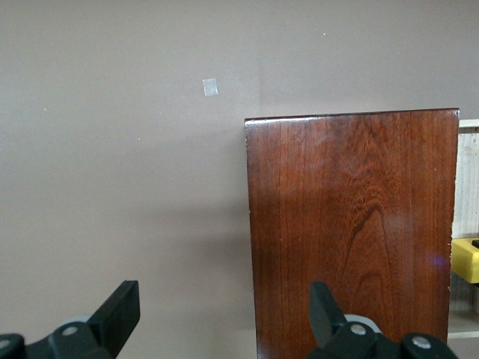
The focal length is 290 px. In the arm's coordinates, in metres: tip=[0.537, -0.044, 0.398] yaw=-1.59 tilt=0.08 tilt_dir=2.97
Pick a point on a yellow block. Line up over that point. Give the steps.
Yellow block: pixel (465, 256)
Spot straight below the gripper: (239, 179)
Gap right in the image ≈ 0.337 m
Gap up in the image ≈ -0.099 m
Image right, in the arm's axes = (cos(yaw), sin(yaw)) = (cos(-1.59), sin(-1.59)) = (-0.019, -1.000)
Image up, in the arm's axes = (-sin(yaw), cos(yaw)) = (1.000, -0.019)
Move = gap right × image right + gap up × image up = 0.337 × (-0.019, -1.000) + (-0.099) × (1.000, -0.019) = (-0.105, -0.335) m
Goal = tip + move = (0.537, -0.044) + (-0.105, -0.335) = (0.432, -0.379) m
Length of the move = √((-0.105)² + (-0.335)²) = 0.351 m
Lined up before the move (within 0.02 m)? 0.351 ≥ 0.02, so no
